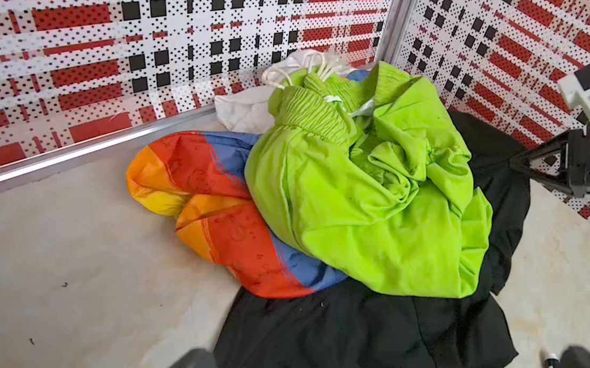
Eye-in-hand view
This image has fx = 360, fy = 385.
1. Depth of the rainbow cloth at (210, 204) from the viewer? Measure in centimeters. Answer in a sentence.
The z-distance from the camera to the rainbow cloth at (210, 204) is 40.1 cm.
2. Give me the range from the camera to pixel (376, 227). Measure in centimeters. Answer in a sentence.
From the viewpoint of this photo, pixel (376, 227) is 34.3 cm away.
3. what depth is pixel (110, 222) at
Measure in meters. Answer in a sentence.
The camera sees pixel (110, 222) at a depth of 0.443 m.
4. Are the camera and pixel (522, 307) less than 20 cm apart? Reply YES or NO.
NO
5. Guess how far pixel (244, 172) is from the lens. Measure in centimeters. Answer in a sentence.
Pixel (244, 172) sits 40.7 cm from the camera.
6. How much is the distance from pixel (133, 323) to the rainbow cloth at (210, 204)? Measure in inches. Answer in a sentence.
The vector from pixel (133, 323) to the rainbow cloth at (210, 204) has a length of 4.6 in.
